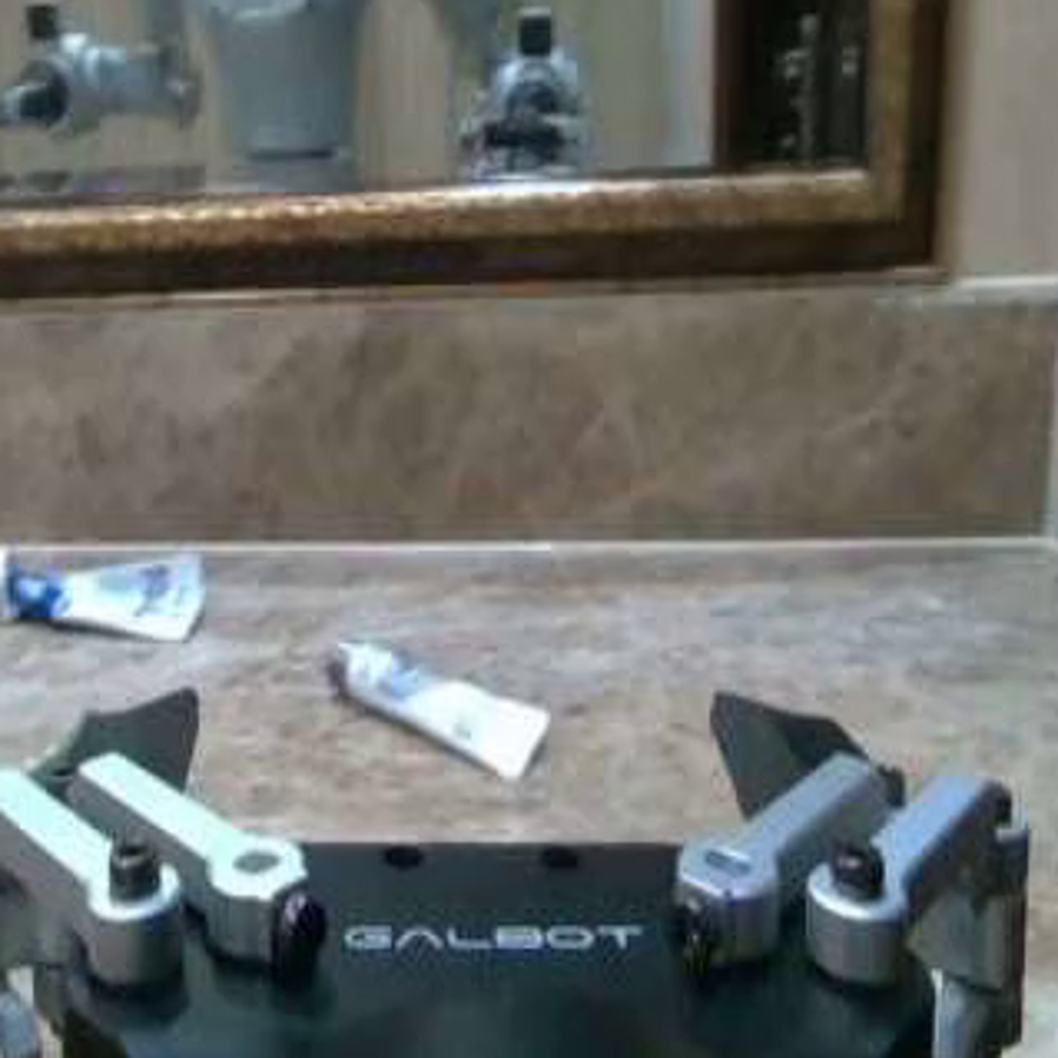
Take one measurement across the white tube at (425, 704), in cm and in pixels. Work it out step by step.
Real size ≈ 11.2 cm
Edge pixels: (329, 666), (538, 750)
Apparent size = √((538 − 329)² + (750 − 666)²) = 225 px
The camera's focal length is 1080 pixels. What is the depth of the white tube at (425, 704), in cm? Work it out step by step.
Depth = focal length × real size / apparent size = 1080 × 11.2 / 225 = 53.8 cm
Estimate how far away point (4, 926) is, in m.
0.150
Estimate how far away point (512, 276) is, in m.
0.654
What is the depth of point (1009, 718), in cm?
51.6
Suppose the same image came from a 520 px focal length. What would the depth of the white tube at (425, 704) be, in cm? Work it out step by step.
Depth = focal length × real size / apparent size = 520 × 11.2 / 225 = 25.9 cm
